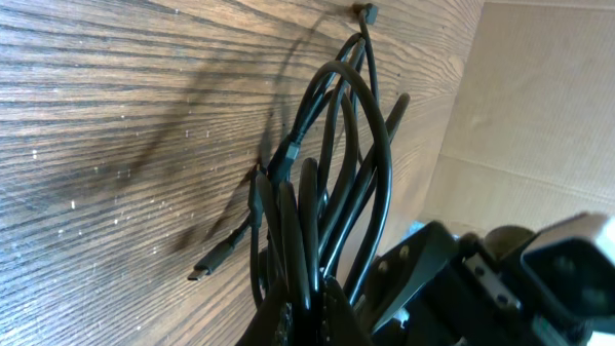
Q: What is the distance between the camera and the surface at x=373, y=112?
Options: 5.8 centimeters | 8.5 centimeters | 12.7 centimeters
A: 12.7 centimeters
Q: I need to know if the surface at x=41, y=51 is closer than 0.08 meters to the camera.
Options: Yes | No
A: No
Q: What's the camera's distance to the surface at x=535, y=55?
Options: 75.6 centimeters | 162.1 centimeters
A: 75.6 centimeters
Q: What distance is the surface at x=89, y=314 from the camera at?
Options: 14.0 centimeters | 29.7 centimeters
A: 14.0 centimeters
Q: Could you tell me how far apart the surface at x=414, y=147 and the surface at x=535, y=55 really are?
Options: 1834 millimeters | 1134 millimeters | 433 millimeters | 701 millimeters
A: 433 millimeters
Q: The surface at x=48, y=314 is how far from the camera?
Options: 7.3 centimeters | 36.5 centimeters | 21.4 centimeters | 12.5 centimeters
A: 12.5 centimeters
